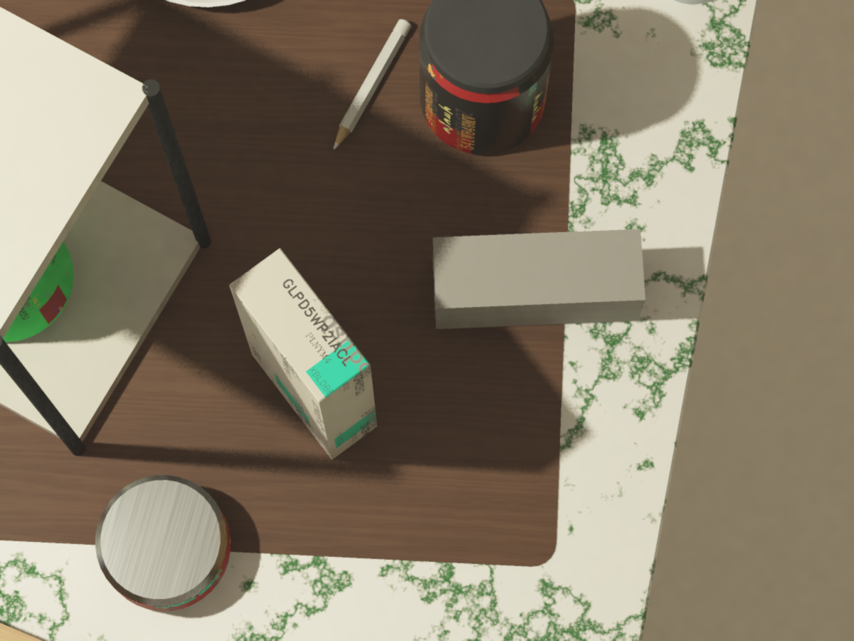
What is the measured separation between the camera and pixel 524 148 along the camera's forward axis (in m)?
1.548

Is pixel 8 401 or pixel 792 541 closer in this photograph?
pixel 8 401

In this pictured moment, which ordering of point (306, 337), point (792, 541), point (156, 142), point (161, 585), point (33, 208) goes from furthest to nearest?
point (792, 541), point (156, 142), point (161, 585), point (306, 337), point (33, 208)

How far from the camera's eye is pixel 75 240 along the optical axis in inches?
59.77

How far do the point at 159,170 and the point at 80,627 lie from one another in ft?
1.033

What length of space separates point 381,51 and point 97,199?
0.724 ft

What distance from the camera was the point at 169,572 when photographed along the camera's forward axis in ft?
4.728

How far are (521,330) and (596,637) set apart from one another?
0.693ft

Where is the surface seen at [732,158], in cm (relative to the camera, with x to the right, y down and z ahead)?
(32.1, -17.0, 237.0)

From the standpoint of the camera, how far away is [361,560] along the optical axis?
4.851 ft

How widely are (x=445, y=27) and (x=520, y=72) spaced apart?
0.056 meters

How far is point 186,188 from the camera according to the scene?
4.599 feet

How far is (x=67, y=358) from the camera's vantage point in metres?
1.498

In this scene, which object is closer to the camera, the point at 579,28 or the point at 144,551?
the point at 144,551

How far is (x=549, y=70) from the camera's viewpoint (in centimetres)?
146.6

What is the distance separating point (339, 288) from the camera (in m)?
1.523

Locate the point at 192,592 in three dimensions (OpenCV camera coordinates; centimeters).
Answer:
(-15.0, 17.4, 144.0)

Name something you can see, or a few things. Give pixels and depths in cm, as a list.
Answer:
- jar (485,71): 142.3 cm
- box (306,353): 132.6 cm
